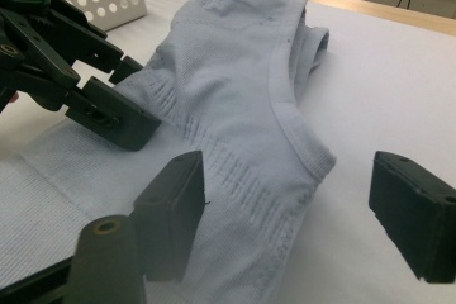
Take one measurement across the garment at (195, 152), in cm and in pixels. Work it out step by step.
True size: about 16.0 cm
Edge pixels: (20, 152), (328, 152)
Size in pixels = 328 - 20 = 308 px
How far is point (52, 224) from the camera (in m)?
0.123
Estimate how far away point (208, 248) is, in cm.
11.7
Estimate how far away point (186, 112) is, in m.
0.174
